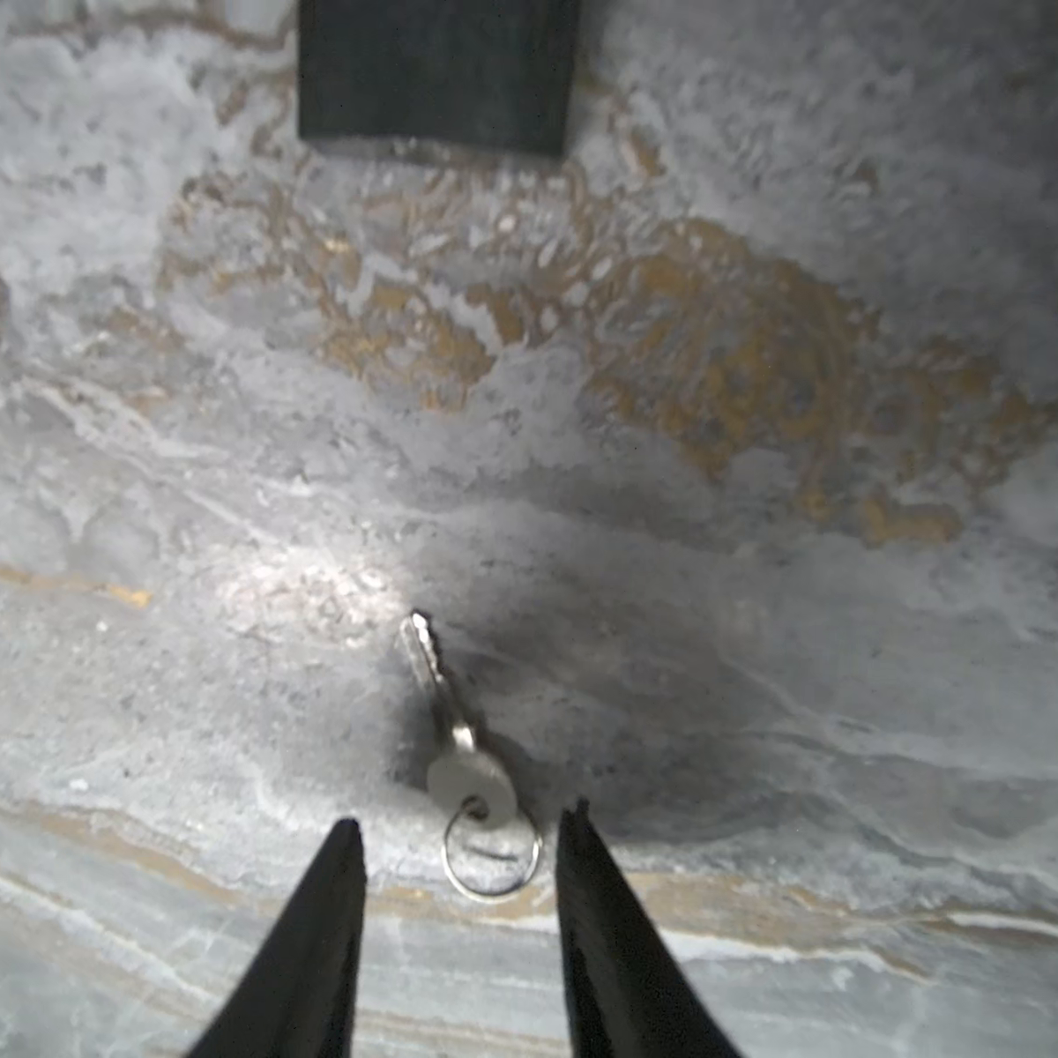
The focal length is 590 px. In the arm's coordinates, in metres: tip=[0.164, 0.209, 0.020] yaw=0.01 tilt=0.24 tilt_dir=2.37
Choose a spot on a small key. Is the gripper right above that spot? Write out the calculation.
Small key: pixel (470, 784)
Where the gripper would land: (467, 790)
Offset right in the image ~ 0.001 m
Offset up in the image ~ 0.002 m
Image right, in the arm's axes = (cos(yaw), sin(yaw)) = (cos(0.01), sin(0.01)) = (1.000, 0.010)
Image up, in the arm's axes = (-sin(yaw), cos(yaw)) = (-0.010, 1.000)
Move = offset right * image right + offset up * image up = 0.001 * (1.000, 0.010) + 0.002 * (-0.010, 1.000) = (0.001, 0.002) m
Target = tip + move = (0.164, 0.209) + (0.001, 0.002) = (0.165, 0.211) m
Distance to move = sqrt(0.001**2 + 0.002**2) = 0.002 m
Lined up (within 0.02 m)? 0.002 < 0.02, so yes
